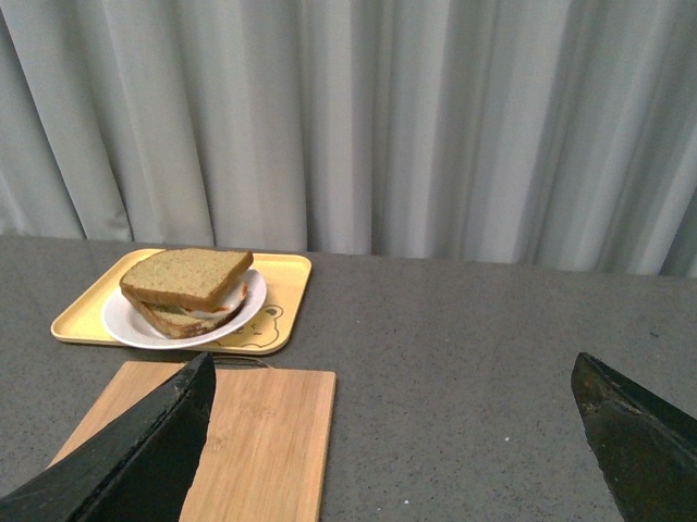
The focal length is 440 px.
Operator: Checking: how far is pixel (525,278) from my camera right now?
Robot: It's about 66.6 cm away.
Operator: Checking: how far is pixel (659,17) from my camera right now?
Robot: It's about 52.5 cm away.
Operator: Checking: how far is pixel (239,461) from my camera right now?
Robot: It's about 37.6 cm away.
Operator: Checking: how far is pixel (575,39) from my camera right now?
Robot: It's about 56.8 cm away.
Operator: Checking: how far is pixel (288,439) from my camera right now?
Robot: It's about 38.9 cm away.
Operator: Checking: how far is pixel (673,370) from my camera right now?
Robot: It's about 49.4 cm away.
